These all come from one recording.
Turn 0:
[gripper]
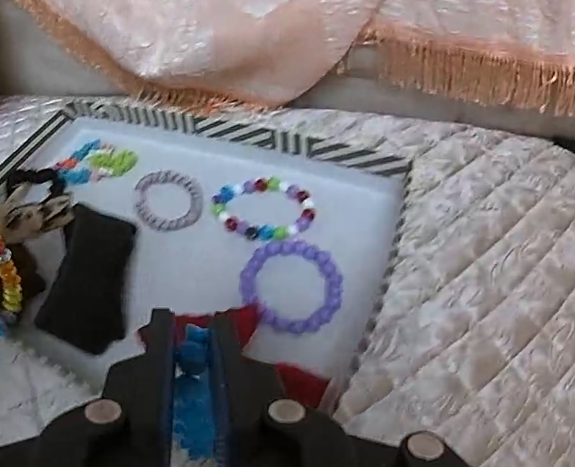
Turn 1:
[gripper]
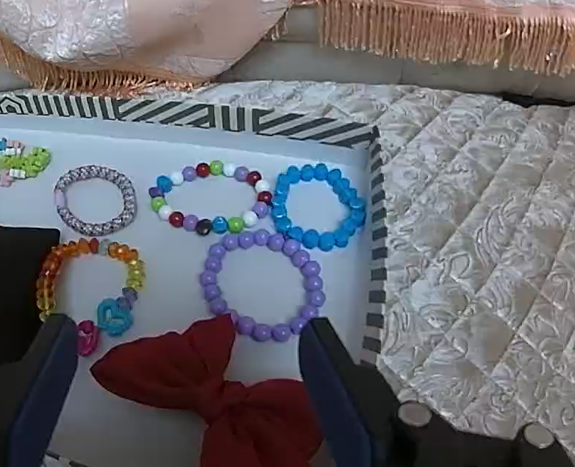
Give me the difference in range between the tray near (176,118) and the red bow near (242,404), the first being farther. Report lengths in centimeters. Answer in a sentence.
Measured from the camera, the tray near (176,118) sits behind the red bow near (242,404) by 11.2 centimeters.
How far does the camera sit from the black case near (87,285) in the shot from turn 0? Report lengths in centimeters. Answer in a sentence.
The estimated depth of the black case near (87,285) in the shot from turn 0 from the camera is 25.0 centimeters.
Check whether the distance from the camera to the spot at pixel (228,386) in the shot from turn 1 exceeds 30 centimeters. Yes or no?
no
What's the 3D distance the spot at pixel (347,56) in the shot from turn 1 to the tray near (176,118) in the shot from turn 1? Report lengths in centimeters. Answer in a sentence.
The real-world distance between the spot at pixel (347,56) in the shot from turn 1 and the tray near (176,118) in the shot from turn 1 is approximately 15.8 centimeters.
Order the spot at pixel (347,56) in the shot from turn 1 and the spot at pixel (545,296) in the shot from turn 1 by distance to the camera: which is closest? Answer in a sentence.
Looking at the spot at pixel (347,56) in the shot from turn 1 and the spot at pixel (545,296) in the shot from turn 1, the camera sits closer to the spot at pixel (545,296) in the shot from turn 1.
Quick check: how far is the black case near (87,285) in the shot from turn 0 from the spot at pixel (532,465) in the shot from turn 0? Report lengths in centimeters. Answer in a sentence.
Between the black case near (87,285) in the shot from turn 0 and the spot at pixel (532,465) in the shot from turn 0, the distance is 28.3 centimeters.
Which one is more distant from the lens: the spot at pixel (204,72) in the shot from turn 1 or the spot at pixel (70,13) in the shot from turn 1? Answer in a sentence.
When the spot at pixel (204,72) in the shot from turn 1 and the spot at pixel (70,13) in the shot from turn 1 are compared by camera distance, the farther is the spot at pixel (204,72) in the shot from turn 1.
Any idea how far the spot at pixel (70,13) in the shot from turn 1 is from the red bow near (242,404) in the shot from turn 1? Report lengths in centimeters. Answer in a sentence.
The red bow near (242,404) in the shot from turn 1 lies at a distance from the spot at pixel (70,13) in the shot from turn 1 of about 31.0 centimeters.
